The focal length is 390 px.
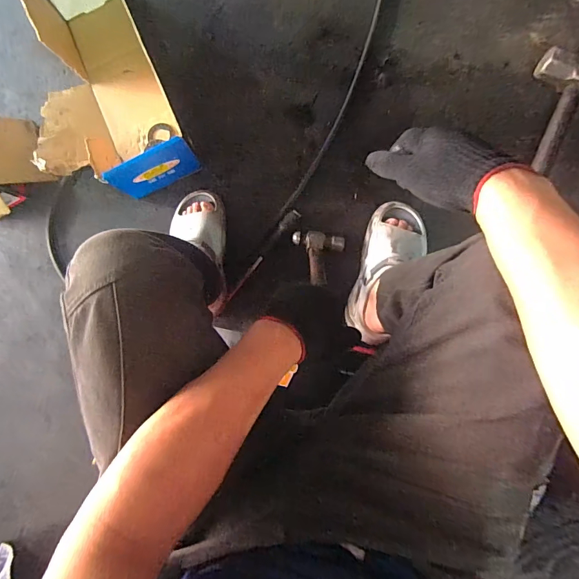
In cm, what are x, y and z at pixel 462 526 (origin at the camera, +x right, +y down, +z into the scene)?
(15.4, 21.3, 41.2)

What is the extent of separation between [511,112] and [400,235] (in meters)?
0.409

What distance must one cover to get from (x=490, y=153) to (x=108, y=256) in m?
0.369

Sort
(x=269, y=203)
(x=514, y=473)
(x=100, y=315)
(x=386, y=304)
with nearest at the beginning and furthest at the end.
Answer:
(x=100, y=315)
(x=514, y=473)
(x=386, y=304)
(x=269, y=203)

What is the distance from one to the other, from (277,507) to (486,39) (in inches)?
42.07

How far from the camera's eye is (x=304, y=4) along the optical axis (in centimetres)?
93.0

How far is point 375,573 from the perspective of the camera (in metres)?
0.413

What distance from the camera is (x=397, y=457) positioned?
0.433m

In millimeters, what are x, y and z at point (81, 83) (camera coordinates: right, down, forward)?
(-535, -531, 903)

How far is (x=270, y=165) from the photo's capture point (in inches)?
34.96

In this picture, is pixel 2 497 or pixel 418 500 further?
pixel 2 497

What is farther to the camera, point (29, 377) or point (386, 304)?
point (29, 377)

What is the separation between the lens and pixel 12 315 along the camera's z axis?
0.923m

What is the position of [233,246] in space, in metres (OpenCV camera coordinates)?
(-0.134, -0.103, 0.888)

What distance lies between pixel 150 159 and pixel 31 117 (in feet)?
1.460

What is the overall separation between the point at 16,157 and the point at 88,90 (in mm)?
244

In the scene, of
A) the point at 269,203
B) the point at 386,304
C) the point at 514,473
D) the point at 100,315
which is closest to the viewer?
the point at 100,315

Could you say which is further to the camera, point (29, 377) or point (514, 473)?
point (29, 377)

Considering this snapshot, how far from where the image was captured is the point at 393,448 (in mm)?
435

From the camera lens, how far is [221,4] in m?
0.918

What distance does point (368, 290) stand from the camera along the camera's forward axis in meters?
0.833

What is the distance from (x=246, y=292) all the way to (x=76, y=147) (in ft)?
1.745

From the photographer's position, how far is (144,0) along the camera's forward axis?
0.888m
